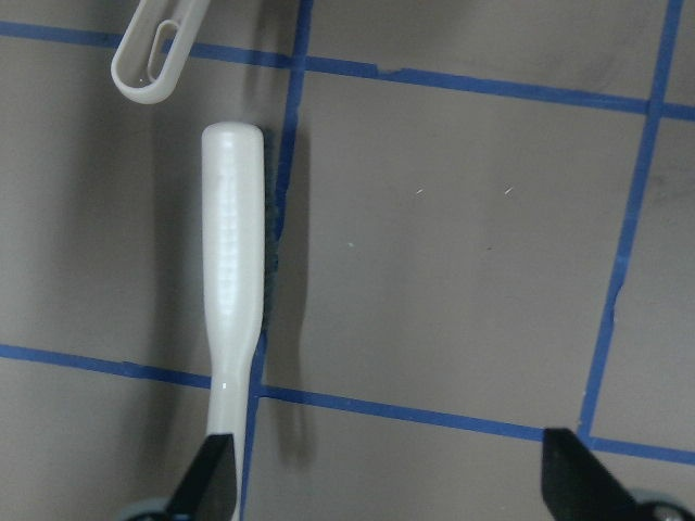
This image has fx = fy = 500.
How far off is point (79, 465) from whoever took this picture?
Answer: 0.395 metres
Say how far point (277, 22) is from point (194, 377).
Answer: 0.263 metres
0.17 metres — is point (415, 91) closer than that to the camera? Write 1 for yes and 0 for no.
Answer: 0
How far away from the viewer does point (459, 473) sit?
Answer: 0.378 metres
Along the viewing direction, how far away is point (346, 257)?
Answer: 0.363 metres
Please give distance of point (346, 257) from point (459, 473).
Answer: 0.183 metres
